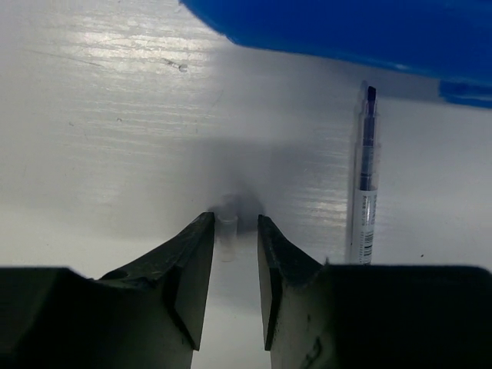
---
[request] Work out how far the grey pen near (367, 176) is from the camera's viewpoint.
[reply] 143 millimeters.
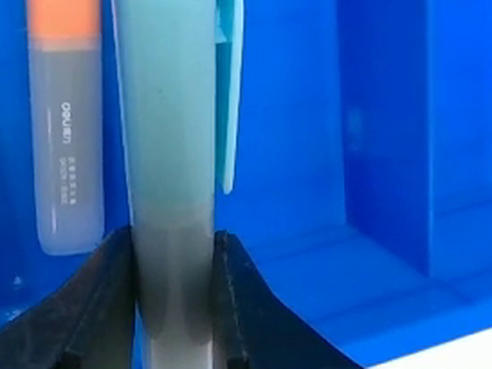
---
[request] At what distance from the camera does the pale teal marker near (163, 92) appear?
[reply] 110 millimeters.
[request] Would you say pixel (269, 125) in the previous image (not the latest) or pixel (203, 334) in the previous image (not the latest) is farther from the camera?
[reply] Pixel (203, 334) in the previous image (not the latest).
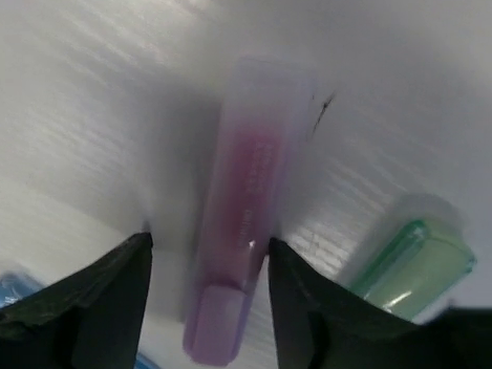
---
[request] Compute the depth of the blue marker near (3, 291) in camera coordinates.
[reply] 153 millimeters.
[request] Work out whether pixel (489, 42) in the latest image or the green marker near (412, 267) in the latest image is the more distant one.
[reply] The green marker near (412, 267) in the latest image.
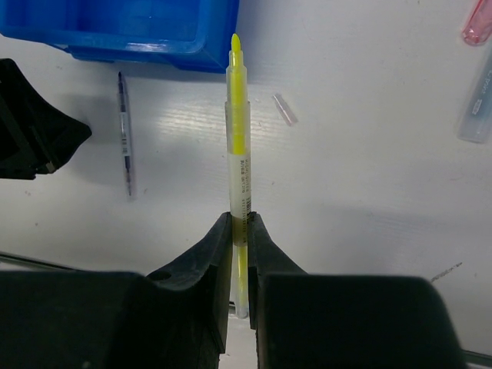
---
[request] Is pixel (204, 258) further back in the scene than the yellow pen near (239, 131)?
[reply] No.
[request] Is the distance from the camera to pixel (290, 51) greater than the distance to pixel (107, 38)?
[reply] Yes.
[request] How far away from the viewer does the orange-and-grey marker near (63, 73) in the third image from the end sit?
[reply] 222 millimeters.
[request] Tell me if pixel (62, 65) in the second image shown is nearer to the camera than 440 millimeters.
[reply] Yes.
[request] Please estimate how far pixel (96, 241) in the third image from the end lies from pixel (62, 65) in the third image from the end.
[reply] 65 millimeters.
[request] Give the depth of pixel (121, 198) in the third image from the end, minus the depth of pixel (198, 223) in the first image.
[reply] 125 millimeters.
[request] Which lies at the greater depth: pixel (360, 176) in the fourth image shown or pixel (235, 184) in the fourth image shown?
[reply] Pixel (360, 176) in the fourth image shown.
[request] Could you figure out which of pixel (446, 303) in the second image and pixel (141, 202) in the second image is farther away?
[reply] Pixel (446, 303) in the second image.
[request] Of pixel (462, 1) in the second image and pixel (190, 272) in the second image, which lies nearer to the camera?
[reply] Pixel (190, 272) in the second image.
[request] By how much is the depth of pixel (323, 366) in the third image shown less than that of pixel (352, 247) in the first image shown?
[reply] 97 millimeters.
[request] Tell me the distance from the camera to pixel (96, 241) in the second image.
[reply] 250 millimeters.
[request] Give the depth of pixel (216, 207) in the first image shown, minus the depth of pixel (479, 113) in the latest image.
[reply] -109 millimeters.
